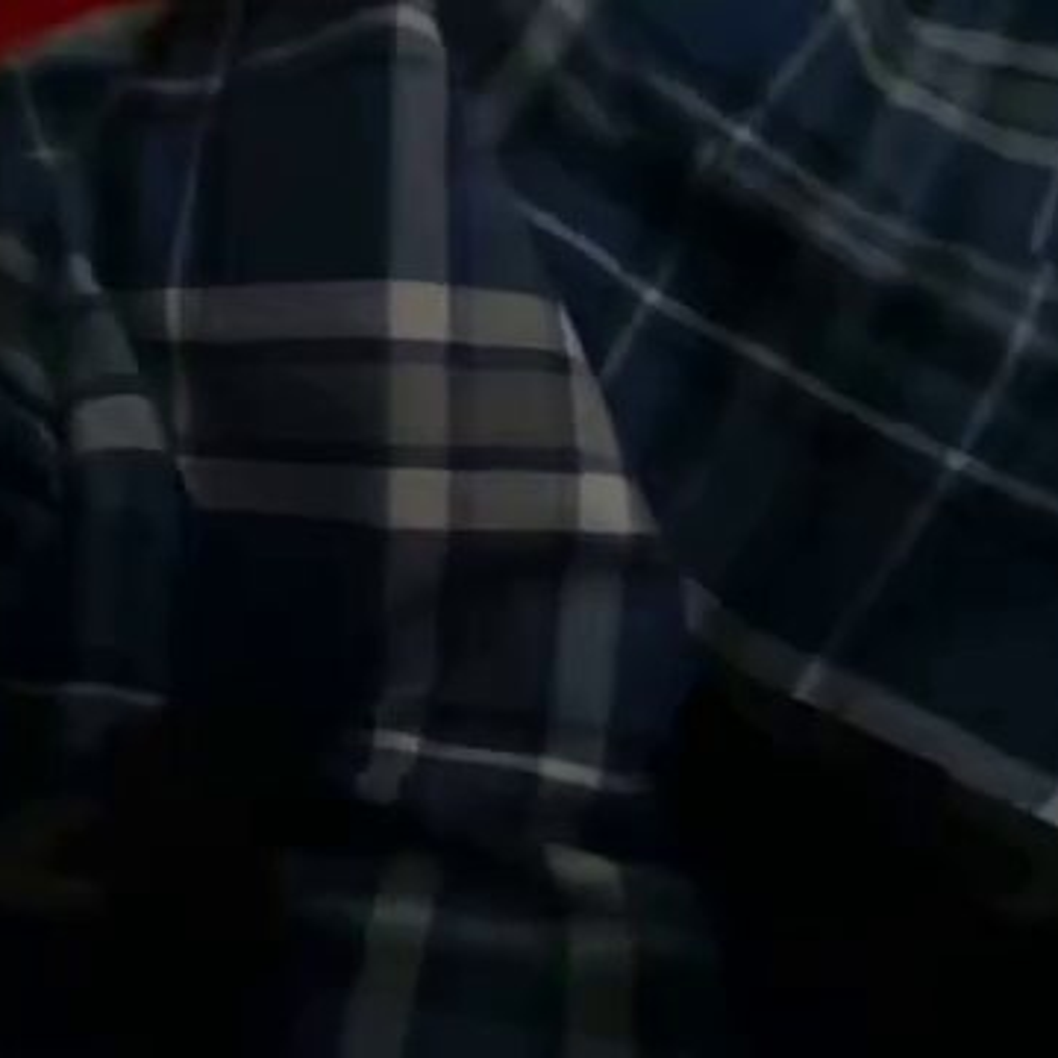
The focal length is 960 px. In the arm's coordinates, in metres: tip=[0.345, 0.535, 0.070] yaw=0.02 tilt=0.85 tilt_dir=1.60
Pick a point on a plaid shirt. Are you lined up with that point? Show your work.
Plaid shirt: at (401, 371)
Spot straight below the gripper: (492, 704)
Gap right in the picture ≈ -0.010 m
Gap up in the picture ≈ 0.024 m
Picture right, in the arm's axes = (cos(yaw), sin(yaw)) = (cos(0.02), sin(0.02)) = (1.000, 0.020)
Picture up, in the arm's axes = (-sin(yaw), cos(yaw)) = (-0.020, 1.000)
Move = gap right · picture right + gap up · picture up = -0.010 · (1.000, 0.020) + 0.024 · (-0.020, 1.000) = (-0.010, 0.024) m
New position = tip + move = (0.345, 0.535) + (-0.010, 0.024) = (0.335, 0.559) m
Length of the move = √((-0.010)² + 0.024²) = 0.026 m
Lined up (within 0.02 m)? 0.026 ≥ 0.02, so no
